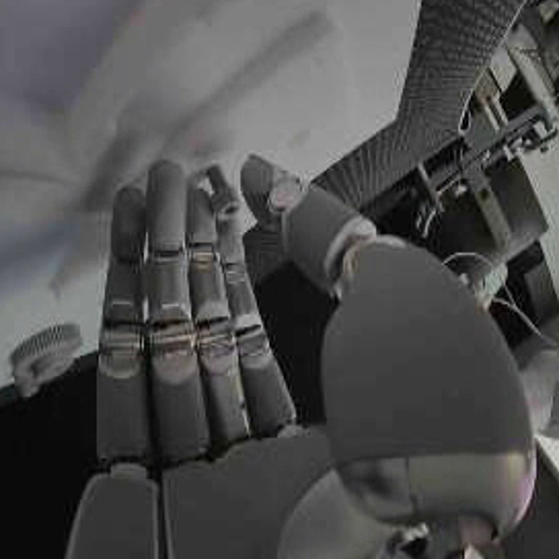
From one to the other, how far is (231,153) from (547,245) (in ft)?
12.623

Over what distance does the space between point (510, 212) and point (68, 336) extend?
140.3 centimetres

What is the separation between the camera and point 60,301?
0.146m

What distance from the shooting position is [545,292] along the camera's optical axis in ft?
7.806

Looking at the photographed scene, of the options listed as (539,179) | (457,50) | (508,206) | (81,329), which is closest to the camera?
(457,50)

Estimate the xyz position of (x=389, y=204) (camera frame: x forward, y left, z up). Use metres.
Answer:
(1.397, -0.594, 0.326)

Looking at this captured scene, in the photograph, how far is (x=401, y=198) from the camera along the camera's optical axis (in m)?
1.396

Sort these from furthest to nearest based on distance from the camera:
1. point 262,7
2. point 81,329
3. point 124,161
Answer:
point 81,329 → point 124,161 → point 262,7

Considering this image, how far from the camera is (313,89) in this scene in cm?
12.0

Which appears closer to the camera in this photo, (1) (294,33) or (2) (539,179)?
(1) (294,33)

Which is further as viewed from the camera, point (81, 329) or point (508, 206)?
point (508, 206)

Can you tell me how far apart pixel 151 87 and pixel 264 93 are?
49mm

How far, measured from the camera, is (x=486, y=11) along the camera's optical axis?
121 millimetres

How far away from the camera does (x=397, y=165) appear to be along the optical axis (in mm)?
423

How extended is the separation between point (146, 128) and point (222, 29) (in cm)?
3.9

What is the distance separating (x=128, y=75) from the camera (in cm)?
6.5

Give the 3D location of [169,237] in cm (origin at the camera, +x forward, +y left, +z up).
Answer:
(9.8, 4.1, 1.2)

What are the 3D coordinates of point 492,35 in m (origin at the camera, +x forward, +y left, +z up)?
(0.156, -0.180, 0.169)

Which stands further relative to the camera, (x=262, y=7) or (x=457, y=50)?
(x=457, y=50)

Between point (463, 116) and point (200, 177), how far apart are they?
16.51 inches

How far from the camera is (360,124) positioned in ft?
0.631

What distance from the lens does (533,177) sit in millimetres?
2134

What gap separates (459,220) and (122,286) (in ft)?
4.200
